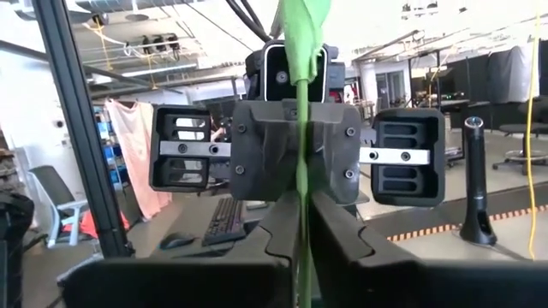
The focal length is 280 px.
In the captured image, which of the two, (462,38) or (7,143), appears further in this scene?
(462,38)

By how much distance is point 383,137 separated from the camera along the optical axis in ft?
0.568

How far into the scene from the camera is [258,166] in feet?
0.463

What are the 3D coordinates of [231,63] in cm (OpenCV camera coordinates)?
(-87.4, -174.4, 521.0)

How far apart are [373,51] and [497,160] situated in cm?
287.7

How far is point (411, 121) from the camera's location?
175 mm

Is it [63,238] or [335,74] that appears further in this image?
[63,238]

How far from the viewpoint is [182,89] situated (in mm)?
5239

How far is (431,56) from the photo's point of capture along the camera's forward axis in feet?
17.055

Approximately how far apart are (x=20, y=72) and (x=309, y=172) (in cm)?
474.6

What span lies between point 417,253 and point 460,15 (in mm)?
4727

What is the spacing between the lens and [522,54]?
407.1 cm

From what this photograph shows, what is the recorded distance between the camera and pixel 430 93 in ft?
15.991

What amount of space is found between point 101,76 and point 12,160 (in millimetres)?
1990

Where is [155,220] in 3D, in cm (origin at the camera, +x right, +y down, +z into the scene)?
(-169.9, 89.2, 381.2)

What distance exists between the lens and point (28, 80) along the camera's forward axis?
351.1 centimetres

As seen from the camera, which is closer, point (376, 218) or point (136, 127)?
point (376, 218)
